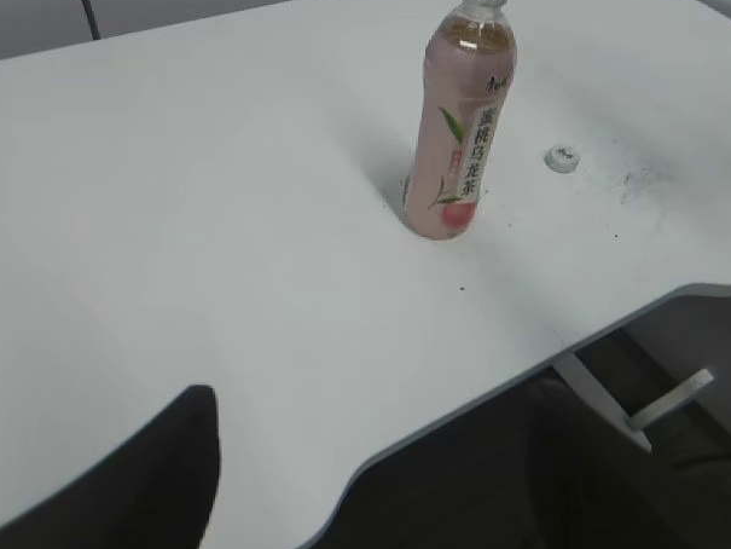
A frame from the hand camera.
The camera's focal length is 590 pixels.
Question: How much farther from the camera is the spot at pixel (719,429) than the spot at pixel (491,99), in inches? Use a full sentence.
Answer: Relative to the camera, the spot at pixel (719,429) is deeper than the spot at pixel (491,99) by 31.7 inches.

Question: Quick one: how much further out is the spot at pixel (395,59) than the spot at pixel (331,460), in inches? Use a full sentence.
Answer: The extra depth of the spot at pixel (395,59) over the spot at pixel (331,460) is 11.4 inches.

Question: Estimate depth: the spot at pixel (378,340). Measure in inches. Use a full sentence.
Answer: The spot at pixel (378,340) lies at roughly 17.4 inches from the camera.

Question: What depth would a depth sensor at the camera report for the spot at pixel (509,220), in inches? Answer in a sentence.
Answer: The camera's distance to the spot at pixel (509,220) comes out to 20.7 inches.

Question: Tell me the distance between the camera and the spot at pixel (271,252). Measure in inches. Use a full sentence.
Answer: The distance between the lens and the spot at pixel (271,252) is 19.2 inches.

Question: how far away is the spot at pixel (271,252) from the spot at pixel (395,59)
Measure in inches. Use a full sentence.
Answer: The Euclidean distance from the spot at pixel (395,59) to the spot at pixel (271,252) measures 12.4 inches.

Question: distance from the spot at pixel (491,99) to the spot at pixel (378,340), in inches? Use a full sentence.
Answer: The 3D distance between the spot at pixel (491,99) and the spot at pixel (378,340) comes to 7.4 inches.

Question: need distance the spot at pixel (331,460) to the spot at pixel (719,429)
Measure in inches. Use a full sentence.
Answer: As the crow flies, the spot at pixel (331,460) to the spot at pixel (719,429) is 43.7 inches.

